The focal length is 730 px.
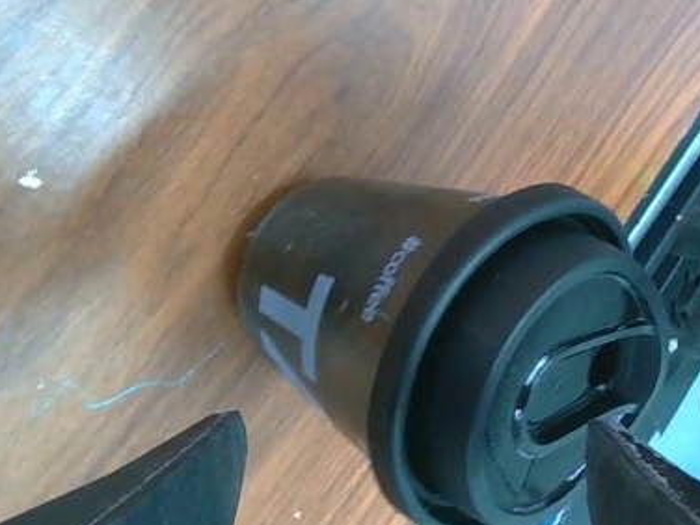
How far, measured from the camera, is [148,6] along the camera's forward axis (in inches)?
7.65

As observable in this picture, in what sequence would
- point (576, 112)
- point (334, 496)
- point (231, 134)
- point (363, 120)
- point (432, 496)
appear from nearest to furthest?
point (432, 496) → point (231, 134) → point (363, 120) → point (334, 496) → point (576, 112)

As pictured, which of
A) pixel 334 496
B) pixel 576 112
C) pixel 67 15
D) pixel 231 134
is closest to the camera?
pixel 67 15

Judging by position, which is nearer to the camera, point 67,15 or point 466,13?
point 67,15

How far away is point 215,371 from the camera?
235 mm

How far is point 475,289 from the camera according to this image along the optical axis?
153mm

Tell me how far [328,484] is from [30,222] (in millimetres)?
148

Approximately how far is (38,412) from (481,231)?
131 mm

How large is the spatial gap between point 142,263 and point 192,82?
0.05 metres

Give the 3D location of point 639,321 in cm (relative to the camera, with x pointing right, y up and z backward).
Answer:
(7.2, -1.5, -17.4)

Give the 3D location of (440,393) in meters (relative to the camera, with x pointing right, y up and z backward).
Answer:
(0.019, -0.028, -0.150)

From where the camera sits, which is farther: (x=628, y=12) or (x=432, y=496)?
(x=628, y=12)

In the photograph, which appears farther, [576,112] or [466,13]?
[576,112]

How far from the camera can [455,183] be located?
278 millimetres

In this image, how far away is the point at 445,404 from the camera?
0.490 feet

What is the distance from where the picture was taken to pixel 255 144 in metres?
0.22

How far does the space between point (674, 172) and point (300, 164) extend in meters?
0.24

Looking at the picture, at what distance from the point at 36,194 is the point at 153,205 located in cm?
3.0

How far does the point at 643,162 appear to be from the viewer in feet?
1.17

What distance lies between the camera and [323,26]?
226mm

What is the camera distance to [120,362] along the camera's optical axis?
215mm

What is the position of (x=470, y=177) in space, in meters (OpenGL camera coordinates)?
(0.047, 0.033, -0.282)

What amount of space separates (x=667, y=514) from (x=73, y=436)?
0.567 ft
